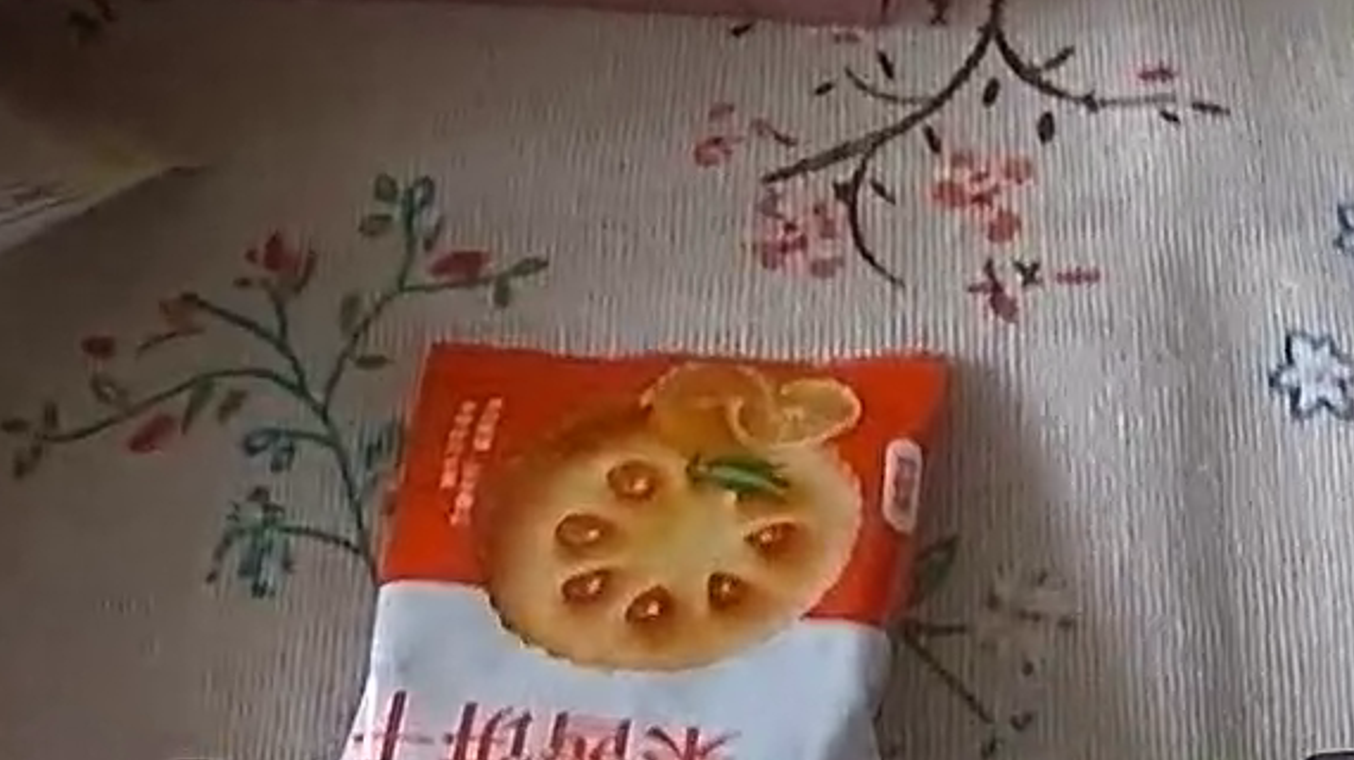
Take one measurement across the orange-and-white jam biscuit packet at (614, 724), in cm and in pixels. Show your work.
Actual span ≈ 4.5 cm
Edge pixels: (359, 709), (873, 741)
Span in pixels = √((873 − 359)² + (741 − 709)²) = 515 px
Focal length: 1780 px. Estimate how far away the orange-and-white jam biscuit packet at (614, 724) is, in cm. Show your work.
Distance = focal length × actual span ÷ span in pixels = 1780 × 4.5 ÷ 515 = 15.6 cm
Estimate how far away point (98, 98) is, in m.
0.191
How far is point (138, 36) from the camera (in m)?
0.195
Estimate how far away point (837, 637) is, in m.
0.152
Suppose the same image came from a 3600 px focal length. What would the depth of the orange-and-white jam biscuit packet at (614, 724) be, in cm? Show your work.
Distance = focal length × actual span ÷ span in pixels = 3600 × 4.5 ÷ 515 = 31.5 cm
